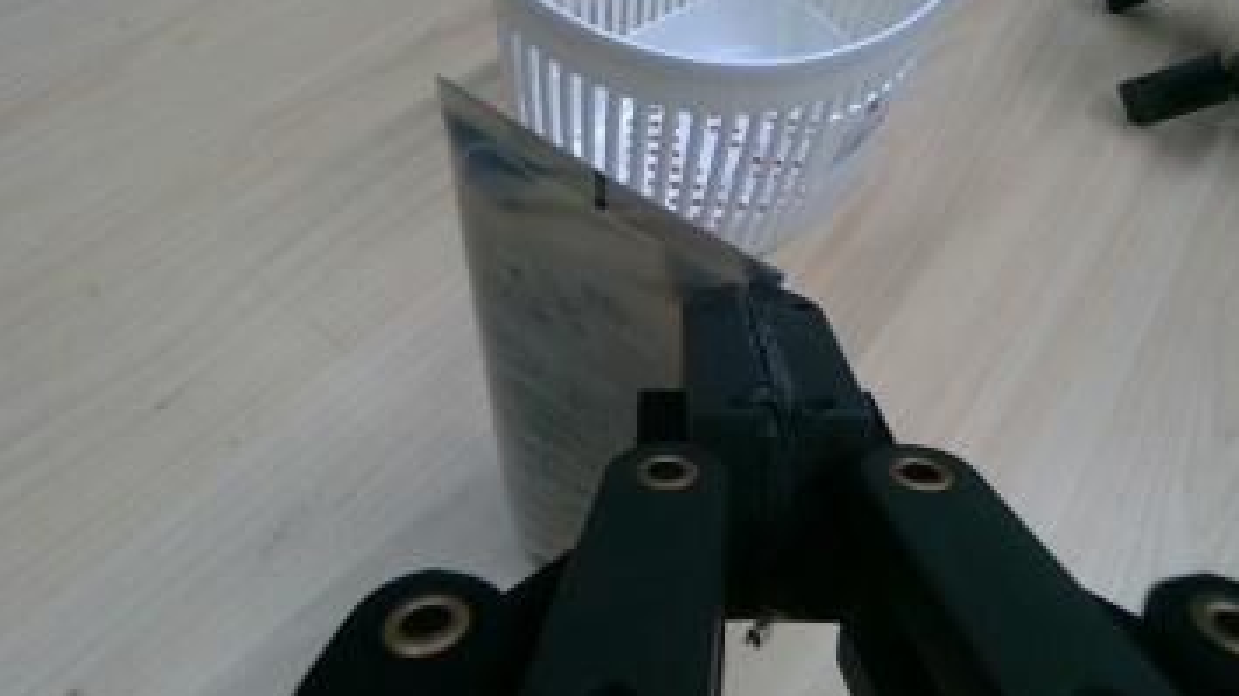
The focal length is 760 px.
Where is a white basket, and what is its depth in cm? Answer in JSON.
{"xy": [719, 1], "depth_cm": 32.9}
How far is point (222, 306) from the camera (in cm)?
25.0
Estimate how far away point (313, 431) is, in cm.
23.0
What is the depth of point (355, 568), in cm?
20.9
